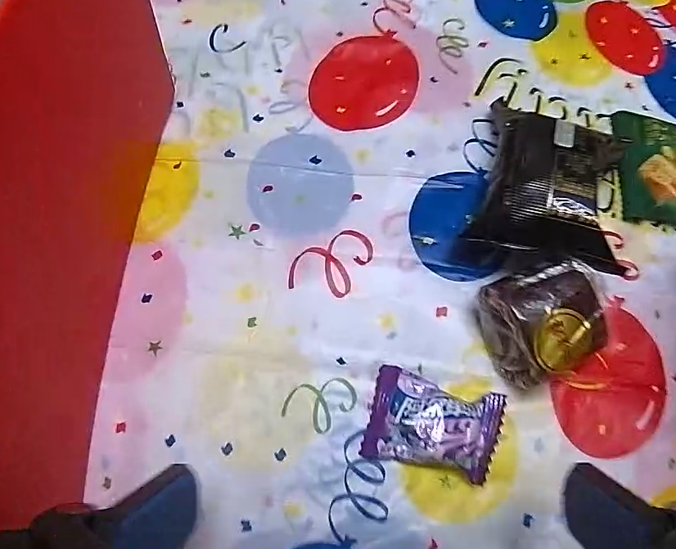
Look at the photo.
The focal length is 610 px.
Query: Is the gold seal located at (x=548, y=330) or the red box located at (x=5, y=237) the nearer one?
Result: The red box
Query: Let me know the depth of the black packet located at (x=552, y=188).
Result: 18.9 cm
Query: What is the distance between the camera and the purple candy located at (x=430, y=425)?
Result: 17.7 cm
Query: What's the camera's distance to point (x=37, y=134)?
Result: 13.7 cm
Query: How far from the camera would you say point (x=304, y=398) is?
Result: 18.7 cm
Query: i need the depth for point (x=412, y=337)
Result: 19.6 cm
